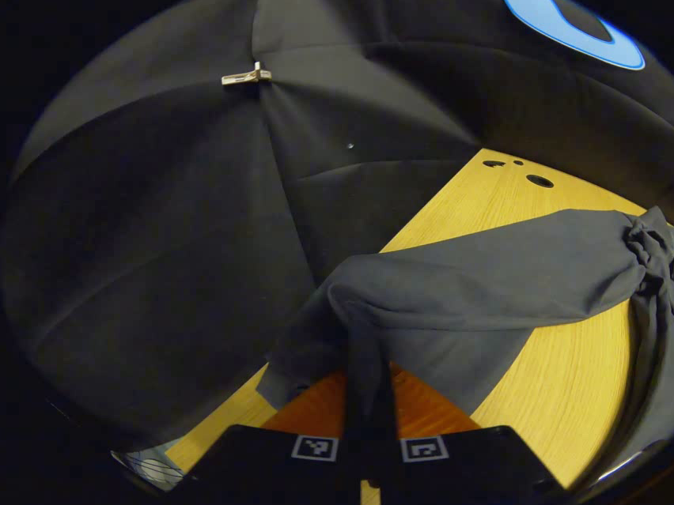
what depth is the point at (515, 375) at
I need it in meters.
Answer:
Around 0.119 m.
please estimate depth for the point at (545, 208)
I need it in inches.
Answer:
Around 11.0 in.
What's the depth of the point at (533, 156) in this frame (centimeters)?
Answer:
Around 38.7 cm.
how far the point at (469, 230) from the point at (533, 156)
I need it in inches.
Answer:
Around 14.2 in.
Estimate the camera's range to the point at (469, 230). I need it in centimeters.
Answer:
Around 26.2 cm.
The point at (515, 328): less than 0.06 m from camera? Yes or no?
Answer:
No.
